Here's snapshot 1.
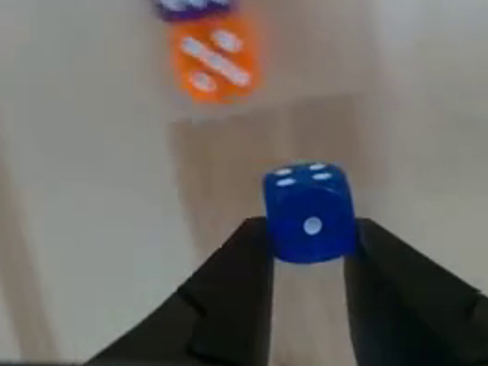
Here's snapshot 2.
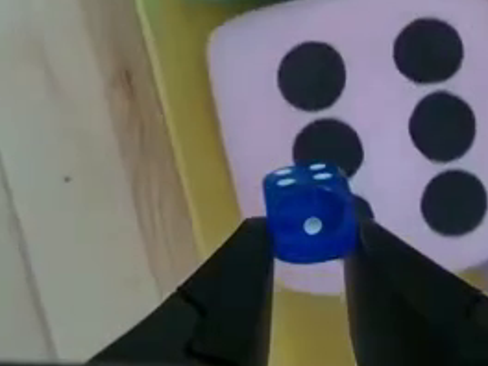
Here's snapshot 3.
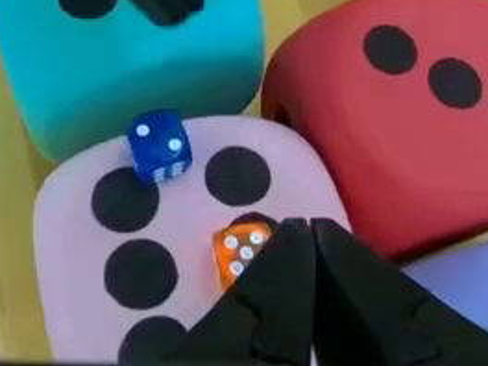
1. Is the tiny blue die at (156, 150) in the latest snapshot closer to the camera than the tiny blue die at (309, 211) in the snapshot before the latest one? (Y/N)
N
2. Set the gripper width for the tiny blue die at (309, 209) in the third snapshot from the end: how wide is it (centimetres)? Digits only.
1.4
